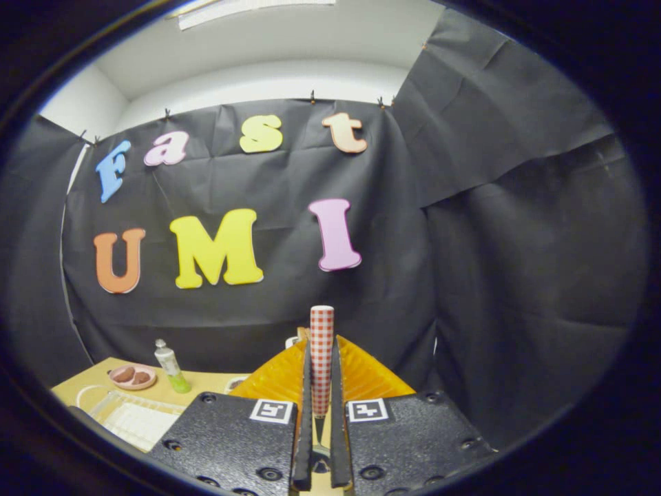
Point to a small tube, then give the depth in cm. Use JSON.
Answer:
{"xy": [171, 365], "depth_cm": 41.7}

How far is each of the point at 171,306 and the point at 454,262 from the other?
1.097 m

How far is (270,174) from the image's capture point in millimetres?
842

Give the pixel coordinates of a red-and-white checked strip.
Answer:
[321, 324]

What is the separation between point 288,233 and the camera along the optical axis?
0.821m

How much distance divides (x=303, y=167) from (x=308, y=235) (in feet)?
1.102

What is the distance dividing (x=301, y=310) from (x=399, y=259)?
1.486 feet

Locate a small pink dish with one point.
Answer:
(132, 376)

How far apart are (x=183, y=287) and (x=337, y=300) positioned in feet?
1.966

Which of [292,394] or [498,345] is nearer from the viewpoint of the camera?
[292,394]

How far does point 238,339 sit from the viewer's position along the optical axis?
713 mm

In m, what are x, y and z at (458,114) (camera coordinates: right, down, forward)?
(0.449, -0.536, 0.530)

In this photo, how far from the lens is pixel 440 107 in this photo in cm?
60.1

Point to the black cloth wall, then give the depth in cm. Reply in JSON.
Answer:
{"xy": [496, 262], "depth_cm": 52.8}

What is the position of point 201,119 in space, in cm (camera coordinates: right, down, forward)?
(-63.0, -73.9, 77.0)

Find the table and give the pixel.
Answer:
[83, 387]

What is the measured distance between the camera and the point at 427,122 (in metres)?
0.712

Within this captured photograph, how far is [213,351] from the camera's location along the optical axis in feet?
2.223

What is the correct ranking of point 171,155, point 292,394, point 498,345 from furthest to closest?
point 171,155 > point 498,345 > point 292,394

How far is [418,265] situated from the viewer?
34.28 inches

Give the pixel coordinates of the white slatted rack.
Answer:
[142,421]

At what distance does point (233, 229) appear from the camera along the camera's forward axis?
0.774 metres
